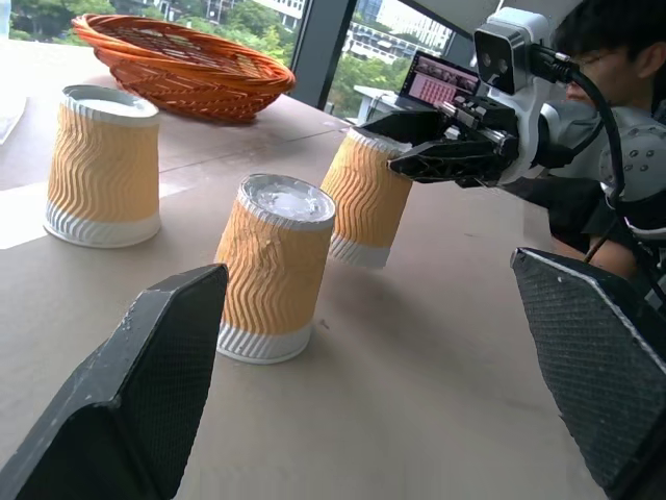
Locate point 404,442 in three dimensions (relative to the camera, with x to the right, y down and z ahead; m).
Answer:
(0.036, 0.095, 0.203)

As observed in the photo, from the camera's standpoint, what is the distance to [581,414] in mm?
73

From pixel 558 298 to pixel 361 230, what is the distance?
0.217 metres

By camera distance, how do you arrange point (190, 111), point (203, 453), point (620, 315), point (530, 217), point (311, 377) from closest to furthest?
1. point (620, 315)
2. point (203, 453)
3. point (311, 377)
4. point (190, 111)
5. point (530, 217)

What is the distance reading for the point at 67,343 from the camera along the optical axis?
0.189m

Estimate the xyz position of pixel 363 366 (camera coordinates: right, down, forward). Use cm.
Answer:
(1.8, 6.7, 24.1)

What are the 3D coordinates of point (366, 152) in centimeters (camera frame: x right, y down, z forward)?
(2.3, -6.6, 27.2)

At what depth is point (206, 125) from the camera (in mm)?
484

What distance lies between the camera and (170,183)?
0.347 meters

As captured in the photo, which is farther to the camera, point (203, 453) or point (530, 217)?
point (530, 217)

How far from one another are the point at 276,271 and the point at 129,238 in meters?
0.118

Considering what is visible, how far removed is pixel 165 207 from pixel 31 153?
115 millimetres

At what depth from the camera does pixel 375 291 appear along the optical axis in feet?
1.014

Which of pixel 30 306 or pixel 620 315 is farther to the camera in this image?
pixel 30 306

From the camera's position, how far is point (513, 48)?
250 mm

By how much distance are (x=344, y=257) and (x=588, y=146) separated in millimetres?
223

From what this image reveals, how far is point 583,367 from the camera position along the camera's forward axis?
73 mm

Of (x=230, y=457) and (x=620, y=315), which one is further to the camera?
(x=230, y=457)

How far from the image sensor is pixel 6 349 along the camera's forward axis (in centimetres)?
17.7

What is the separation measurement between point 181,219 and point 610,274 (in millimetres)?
284

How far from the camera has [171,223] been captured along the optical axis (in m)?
0.297

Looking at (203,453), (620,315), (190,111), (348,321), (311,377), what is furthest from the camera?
(190,111)

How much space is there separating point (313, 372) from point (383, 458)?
0.057 m
